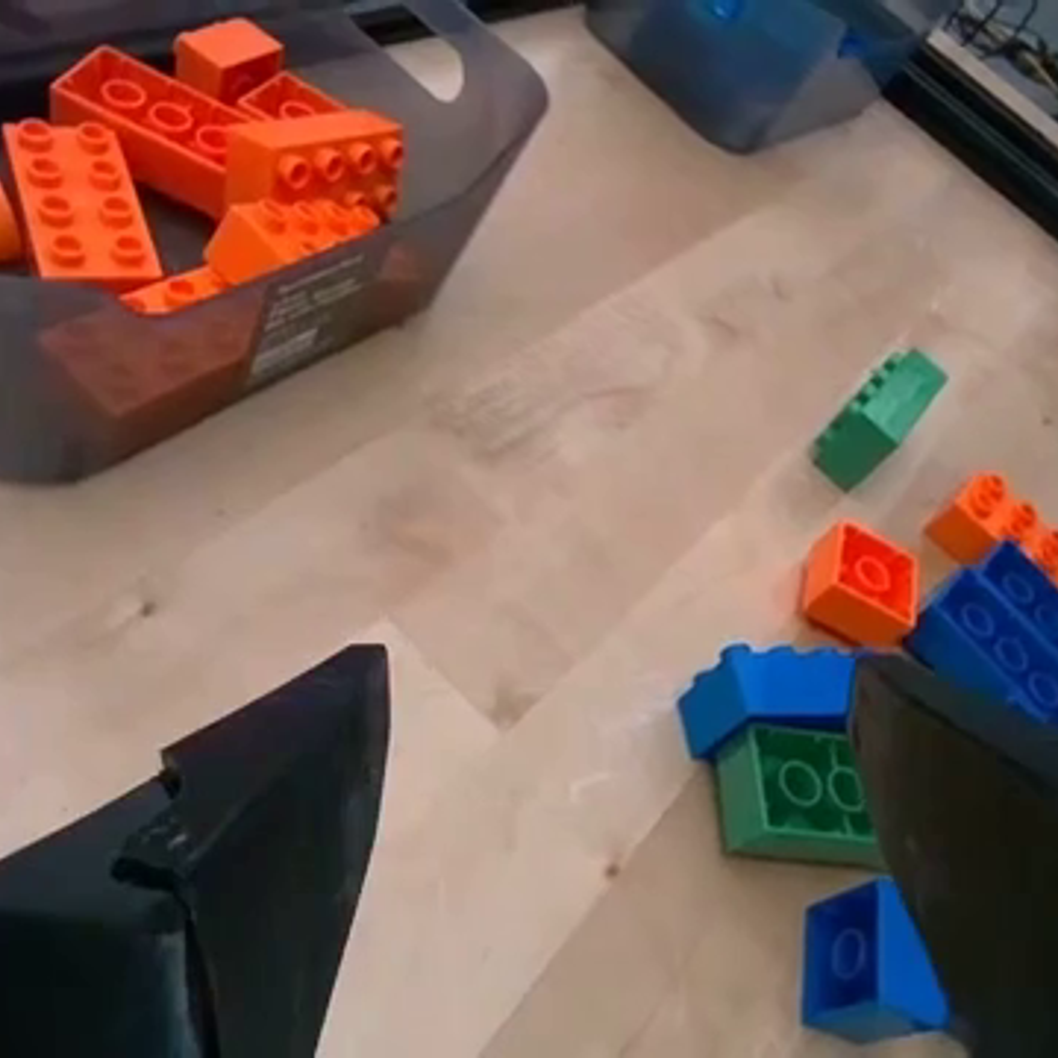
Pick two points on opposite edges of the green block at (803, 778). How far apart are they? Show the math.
Actual size ≈ 3.6 cm
Endpoints: (796, 860), (808, 731)
Apparent size = sqrt((808 - 796)^2 + (860 - 731)^2) = 130 px
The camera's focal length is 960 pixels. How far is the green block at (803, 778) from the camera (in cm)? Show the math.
Distance = focal length * actual size / apparent size = 960 * 3.6 / 130 = 26.6 cm
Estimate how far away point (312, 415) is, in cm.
29.9
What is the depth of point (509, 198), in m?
0.404
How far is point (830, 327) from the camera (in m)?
0.441
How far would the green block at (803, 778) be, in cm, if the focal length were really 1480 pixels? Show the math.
Distance = focal length * actual size / apparent size = 1480 * 3.6 / 130 = 41.0 cm
